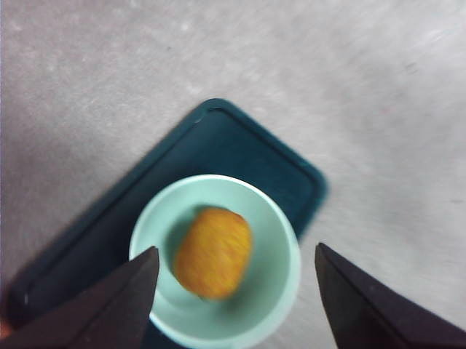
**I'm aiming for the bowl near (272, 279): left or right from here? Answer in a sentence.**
With respect to the fingers, the bowl near (272, 279) is located on the right.

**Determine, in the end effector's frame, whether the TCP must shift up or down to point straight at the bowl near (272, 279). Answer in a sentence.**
In the gripper frame, the vertical direction toward the bowl near (272, 279) is down.

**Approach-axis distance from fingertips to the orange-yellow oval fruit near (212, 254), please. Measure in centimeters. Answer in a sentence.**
Along where the gripper points, the separation between its tips and the orange-yellow oval fruit near (212, 254) is 11.1 cm.

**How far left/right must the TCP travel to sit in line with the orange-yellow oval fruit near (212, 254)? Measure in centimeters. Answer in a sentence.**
Relative to the jaws, the side-to-side position of the orange-yellow oval fruit near (212, 254) is 2.1 cm left.

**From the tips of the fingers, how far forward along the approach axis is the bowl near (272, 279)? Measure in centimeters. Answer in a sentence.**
Along the tool axis, the bowl near (272, 279) sits beyond the tool tip by 11.4 cm.

